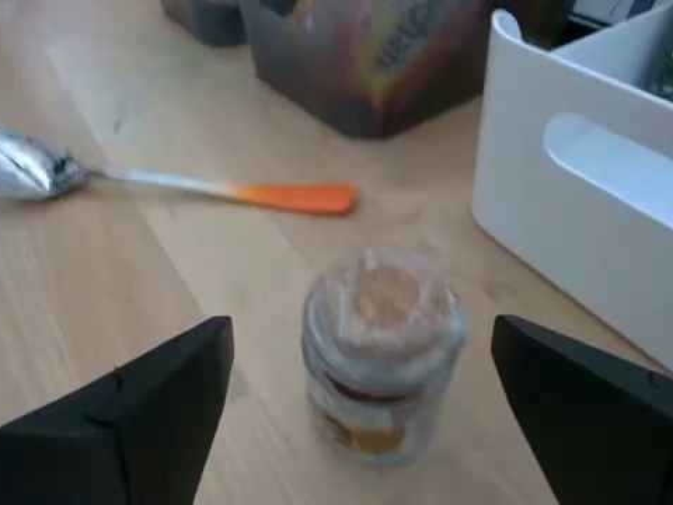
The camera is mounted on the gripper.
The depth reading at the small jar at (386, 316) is 101 millimeters.
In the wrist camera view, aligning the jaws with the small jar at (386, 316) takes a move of 5 millimeters right and 7 millimeters up.
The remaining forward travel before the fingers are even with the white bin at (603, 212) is 37 millimeters.
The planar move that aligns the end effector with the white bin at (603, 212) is 76 millimeters right and 20 millimeters up.
